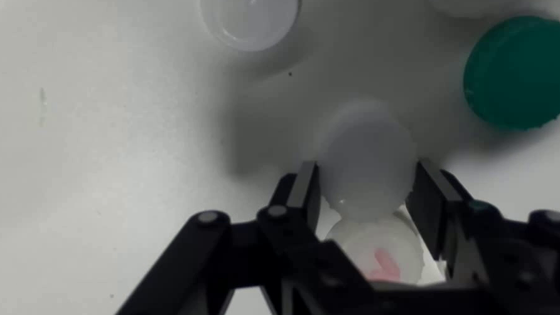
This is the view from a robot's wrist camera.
what is distance of pixel column 159, row 129 to the camera
A. 4 inches
B. 6 inches
C. 9 inches
D. 15 inches
B. 6 inches

How much distance separates the camera from the upturned white cap at pixel column 250, row 2?
A. 3 inches
B. 5 inches
C. 11 inches
B. 5 inches

For this image, determine the depth of pixel column 129, row 246.
A. 13 inches
B. 3 inches
C. 7 inches
D. 2 inches
C. 7 inches

Is pixel column 133, row 233 at less than 10 inches from the camera?
A. Yes
B. No
A. Yes

the depth at pixel column 345, row 154?
A. 21 inches
B. 11 inches
C. 6 inches
D. 3 inches
C. 6 inches

